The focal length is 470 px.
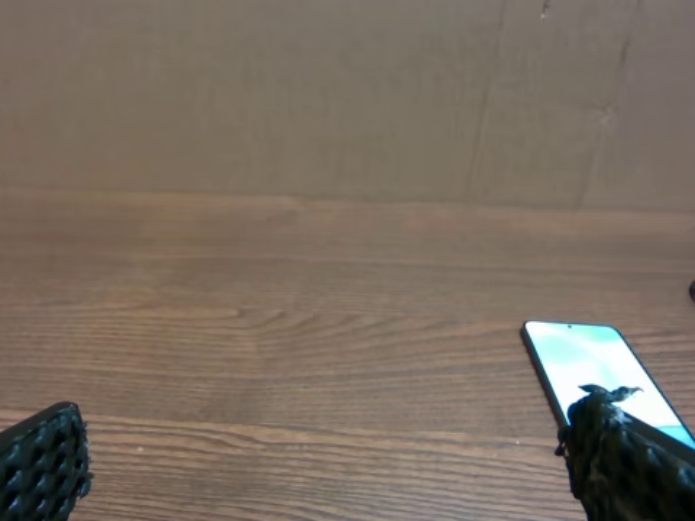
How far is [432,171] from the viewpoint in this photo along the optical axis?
60.8 centimetres

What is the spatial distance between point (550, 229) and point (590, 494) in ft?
1.71

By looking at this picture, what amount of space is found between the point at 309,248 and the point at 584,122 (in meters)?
0.37

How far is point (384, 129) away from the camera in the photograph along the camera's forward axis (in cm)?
58.1

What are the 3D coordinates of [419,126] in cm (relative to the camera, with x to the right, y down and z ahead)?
(8.6, -16.3, 58.0)

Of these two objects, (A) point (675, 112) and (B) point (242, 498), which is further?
(A) point (675, 112)

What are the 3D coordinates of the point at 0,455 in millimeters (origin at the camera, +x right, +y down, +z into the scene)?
(-51, 29, 65)

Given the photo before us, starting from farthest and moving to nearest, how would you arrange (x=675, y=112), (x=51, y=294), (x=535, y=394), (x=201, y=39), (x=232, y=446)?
(x=675, y=112), (x=201, y=39), (x=51, y=294), (x=535, y=394), (x=232, y=446)

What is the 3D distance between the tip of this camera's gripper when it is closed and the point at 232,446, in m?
0.21

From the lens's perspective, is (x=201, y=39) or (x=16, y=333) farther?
(x=201, y=39)

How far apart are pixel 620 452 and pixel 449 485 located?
211 millimetres

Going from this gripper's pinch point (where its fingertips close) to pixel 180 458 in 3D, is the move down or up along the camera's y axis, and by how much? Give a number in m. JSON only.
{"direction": "down", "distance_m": 0.084}

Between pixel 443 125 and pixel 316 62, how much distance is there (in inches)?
6.67

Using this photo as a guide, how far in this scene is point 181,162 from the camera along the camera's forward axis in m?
0.60

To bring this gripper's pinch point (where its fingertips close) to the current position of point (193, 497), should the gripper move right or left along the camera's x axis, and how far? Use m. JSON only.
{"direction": "left", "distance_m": 0.077}

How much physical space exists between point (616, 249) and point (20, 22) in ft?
2.36

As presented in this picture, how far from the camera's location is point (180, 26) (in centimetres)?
51.9

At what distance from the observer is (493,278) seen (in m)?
0.47

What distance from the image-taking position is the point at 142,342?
0.36 meters

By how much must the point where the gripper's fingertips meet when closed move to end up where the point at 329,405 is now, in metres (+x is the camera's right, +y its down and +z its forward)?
(-0.005, 0.063, 0.220)

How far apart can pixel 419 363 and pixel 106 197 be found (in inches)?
18.36

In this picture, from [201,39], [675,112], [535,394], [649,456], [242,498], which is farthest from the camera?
[675,112]

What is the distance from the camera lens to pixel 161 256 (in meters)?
0.47

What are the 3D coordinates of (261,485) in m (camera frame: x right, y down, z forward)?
(-0.049, 0.127, 0.261)

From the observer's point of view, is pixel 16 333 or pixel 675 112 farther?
pixel 675 112

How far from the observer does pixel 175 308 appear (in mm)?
396

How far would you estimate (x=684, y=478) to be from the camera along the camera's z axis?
71 mm
